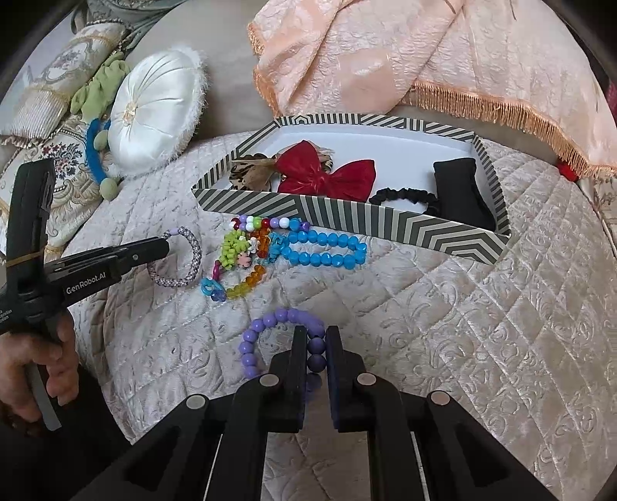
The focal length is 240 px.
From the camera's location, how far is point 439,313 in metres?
0.15

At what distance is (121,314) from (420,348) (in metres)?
0.28

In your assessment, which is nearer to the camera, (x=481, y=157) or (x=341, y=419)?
(x=341, y=419)

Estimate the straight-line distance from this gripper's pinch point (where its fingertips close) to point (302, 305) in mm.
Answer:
46

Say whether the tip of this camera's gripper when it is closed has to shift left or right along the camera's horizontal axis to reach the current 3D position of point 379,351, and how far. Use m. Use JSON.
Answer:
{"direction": "right", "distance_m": 0.042}

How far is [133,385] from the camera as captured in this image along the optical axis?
14.8 centimetres

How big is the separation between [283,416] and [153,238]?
20.0cm

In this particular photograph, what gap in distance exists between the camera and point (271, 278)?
7.57 inches

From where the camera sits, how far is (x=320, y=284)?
0.593 feet

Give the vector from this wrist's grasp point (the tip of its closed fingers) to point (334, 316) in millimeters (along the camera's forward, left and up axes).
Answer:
(33, -15, 7)

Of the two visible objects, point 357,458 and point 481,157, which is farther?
point 481,157

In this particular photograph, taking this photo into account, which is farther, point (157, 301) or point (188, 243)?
point (188, 243)

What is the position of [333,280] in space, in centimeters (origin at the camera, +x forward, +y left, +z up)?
(18.1, -1.7, -0.5)

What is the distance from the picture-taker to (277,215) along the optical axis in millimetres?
226

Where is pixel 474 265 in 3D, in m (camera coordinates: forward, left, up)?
(0.164, -0.136, 0.007)

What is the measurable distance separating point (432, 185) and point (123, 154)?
69.4 centimetres

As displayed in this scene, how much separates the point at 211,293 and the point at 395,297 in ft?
0.47

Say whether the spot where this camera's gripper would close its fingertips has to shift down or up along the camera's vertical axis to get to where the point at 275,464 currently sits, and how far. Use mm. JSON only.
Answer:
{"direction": "down", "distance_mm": 76}

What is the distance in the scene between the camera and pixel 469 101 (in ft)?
0.85

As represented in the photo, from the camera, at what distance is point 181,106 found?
1.229ft

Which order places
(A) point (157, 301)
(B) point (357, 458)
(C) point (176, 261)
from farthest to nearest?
1. (C) point (176, 261)
2. (A) point (157, 301)
3. (B) point (357, 458)

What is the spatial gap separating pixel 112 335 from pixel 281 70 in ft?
1.70

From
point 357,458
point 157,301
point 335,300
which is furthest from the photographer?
point 157,301

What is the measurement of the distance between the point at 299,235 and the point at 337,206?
44 millimetres

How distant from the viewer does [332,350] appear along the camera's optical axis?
3.84 inches

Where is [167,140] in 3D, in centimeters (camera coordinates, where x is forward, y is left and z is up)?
(41.0, 33.1, 30.5)

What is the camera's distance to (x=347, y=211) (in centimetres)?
18.6
